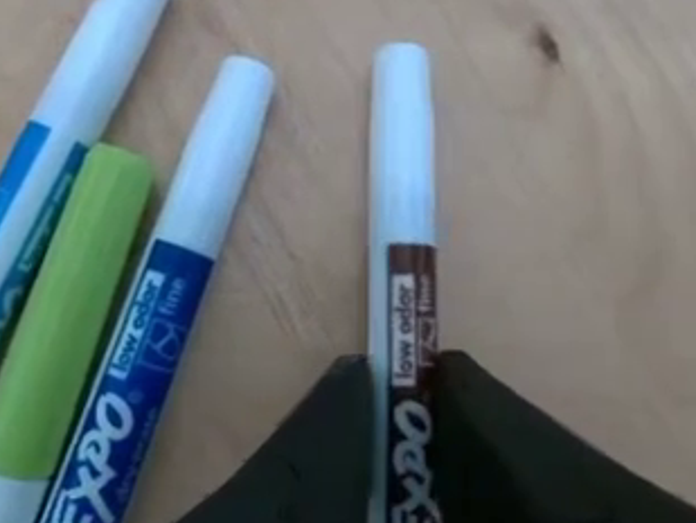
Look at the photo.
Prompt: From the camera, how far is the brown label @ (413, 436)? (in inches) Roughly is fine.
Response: 4

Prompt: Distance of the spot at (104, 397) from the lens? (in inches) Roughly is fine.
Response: 4

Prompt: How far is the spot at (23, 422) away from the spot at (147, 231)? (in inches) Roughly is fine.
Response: 1

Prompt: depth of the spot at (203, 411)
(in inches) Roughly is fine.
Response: 4

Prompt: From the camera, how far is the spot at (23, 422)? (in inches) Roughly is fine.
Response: 4

